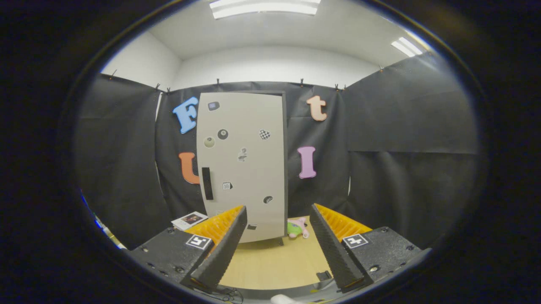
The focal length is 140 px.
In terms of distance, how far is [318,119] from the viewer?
1.152 meters

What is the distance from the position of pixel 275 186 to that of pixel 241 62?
1.474 meters

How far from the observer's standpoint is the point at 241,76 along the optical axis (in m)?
1.124

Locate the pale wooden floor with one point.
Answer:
[274,261]

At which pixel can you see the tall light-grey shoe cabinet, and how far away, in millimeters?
[243,166], 509 millimeters

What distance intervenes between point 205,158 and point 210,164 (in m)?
0.032

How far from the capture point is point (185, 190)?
0.975 meters

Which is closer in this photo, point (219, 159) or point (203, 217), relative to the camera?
point (219, 159)

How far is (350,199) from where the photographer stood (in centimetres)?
112.2

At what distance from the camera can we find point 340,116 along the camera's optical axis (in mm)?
1153

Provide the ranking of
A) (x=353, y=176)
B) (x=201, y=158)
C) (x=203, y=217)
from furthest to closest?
(x=353, y=176)
(x=203, y=217)
(x=201, y=158)

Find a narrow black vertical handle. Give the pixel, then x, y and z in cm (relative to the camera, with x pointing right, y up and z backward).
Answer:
(206,183), at (-25.8, -12.9, -46.3)

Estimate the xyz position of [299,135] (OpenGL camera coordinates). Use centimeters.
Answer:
(21.2, 18.0, -115.7)

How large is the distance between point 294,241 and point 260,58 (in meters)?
1.948

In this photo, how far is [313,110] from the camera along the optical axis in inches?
45.18

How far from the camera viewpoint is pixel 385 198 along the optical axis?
0.707 metres

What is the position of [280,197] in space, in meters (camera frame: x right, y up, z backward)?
(0.028, -0.216, -0.564)

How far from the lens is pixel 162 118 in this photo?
37.30 inches

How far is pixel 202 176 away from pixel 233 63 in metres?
1.428

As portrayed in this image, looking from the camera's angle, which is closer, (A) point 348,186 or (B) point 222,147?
(B) point 222,147
